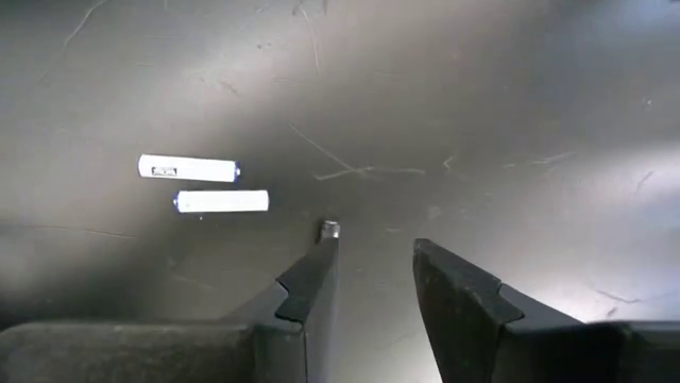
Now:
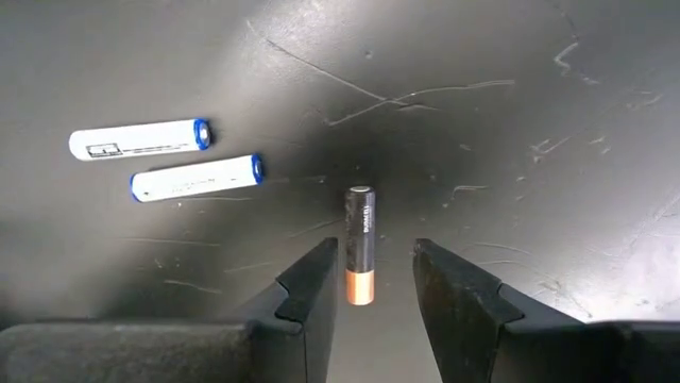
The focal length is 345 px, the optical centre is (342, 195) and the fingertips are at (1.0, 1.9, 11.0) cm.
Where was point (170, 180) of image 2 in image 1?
[207, 199]
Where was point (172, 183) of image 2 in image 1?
[208, 201]
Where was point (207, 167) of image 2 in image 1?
[236, 194]
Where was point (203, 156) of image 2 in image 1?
[231, 186]
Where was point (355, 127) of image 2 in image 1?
[332, 182]
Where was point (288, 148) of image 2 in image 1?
[287, 189]
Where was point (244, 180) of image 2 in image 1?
[260, 206]
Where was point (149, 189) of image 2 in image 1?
[189, 203]
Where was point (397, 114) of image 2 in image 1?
[358, 179]
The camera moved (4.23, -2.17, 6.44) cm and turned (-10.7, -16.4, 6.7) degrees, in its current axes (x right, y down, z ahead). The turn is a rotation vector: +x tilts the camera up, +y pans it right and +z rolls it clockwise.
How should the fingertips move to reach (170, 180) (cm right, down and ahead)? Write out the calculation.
Match in image 1: (207, 199)
Lens distortion: small
With the camera's turn undone = (207, 199) rotated by (10.7, 16.4, -6.7) degrees = (309, 145)
Parallax in x = 309 − 170 = 139 px
Pixels from centre = 309 − 342 = -33 px
Depth = (focal length × move right − pixels from centre × move ahead) / parallax = (345 × 4.23 − (-33) × 6.44) / 139 = (1459.35 − (-212.52)) / 139 = 1671.87 / 139 = 12.0 cm
Right of the camera = (x − centre x) × depth / focal length = (170 − 342) × 12.0 / 345 = -6.0 cm
Down from the camera = (y − centre y) × depth / focal length = (180 − 195) × 12.0 / 345 = -0.5 cm
From the fingertips = (right, down, depth) − fingertips = (-6.0, -0.5, 12.0) − (1.0, 1.9, 11.0) = (-7.0, -2.4, 1.0) cm
If I closed now, would that point be between the fingertips? no
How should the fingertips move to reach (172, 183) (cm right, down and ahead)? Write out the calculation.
Match in image 1: (208, 201)
Lens distortion: small
With the camera's turn undone = (208, 201) rotated by (10.7, 16.4, -6.7) degrees = (310, 147)
Parallax in x = 310 − 172 = 138 px
Pixels from centre = 310 − 342 = -32 px
Depth = (focal length × move right − pixels from centre × move ahead) / parallax = (345 × 4.23 − (-32) × 6.44) / 138 = (1459.35 − (-206.08)) / 138 = 1665.43 / 138 = 12.1 cm
Right of the camera = (x − centre x) × depth / focal length = (172 − 342) × 12.1 / 345 = -6.0 cm
Down from the camera = (y − centre y) × depth / focal length = (183 − 195) × 12.1 / 345 = -0.4 cm
From the fingertips = (right, down, depth) − fingertips = (-6.0, -0.4, 12.1) − (1.0, 1.9, 11.0) = (-7.0, -2.3, 1.1) cm
If I closed now, would that point be between the fingertips? no
